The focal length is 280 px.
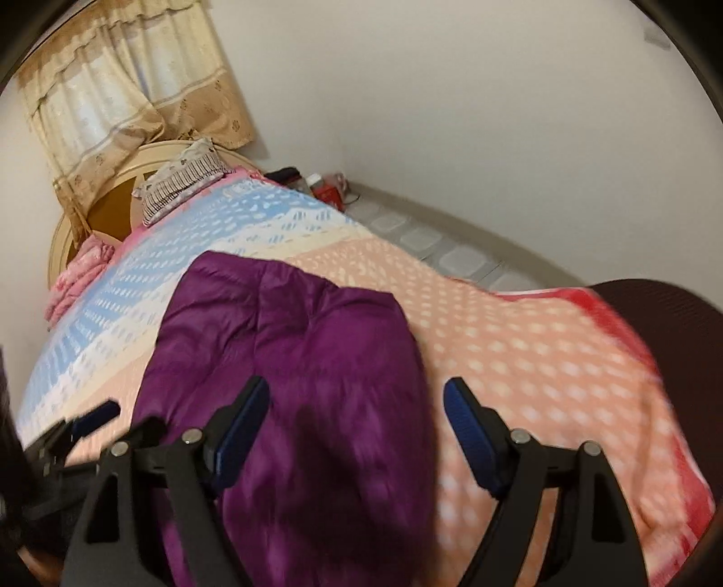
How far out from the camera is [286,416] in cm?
13.0

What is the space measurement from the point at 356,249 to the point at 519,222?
0.890 metres

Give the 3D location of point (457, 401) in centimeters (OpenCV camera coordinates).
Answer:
(4.0, 3.7, 9.8)

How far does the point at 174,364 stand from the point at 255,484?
0.117 meters

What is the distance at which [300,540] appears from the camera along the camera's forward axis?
0.093 metres

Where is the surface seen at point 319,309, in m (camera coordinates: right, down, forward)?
(-0.026, 0.002, 0.202)

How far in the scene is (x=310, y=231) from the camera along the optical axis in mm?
478

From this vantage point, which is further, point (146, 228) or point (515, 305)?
point (146, 228)

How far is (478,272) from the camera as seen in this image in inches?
46.24

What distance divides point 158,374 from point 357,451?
0.158m

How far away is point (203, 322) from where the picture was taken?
0.636 ft

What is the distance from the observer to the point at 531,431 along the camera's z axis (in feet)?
0.454

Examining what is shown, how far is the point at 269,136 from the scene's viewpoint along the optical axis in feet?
5.079

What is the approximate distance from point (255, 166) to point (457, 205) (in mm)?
1271

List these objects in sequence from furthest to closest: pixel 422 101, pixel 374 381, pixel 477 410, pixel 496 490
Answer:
pixel 422 101
pixel 374 381
pixel 477 410
pixel 496 490

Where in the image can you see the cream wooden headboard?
(113, 190)

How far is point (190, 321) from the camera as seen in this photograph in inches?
7.67

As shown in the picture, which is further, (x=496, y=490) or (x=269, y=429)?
(x=269, y=429)
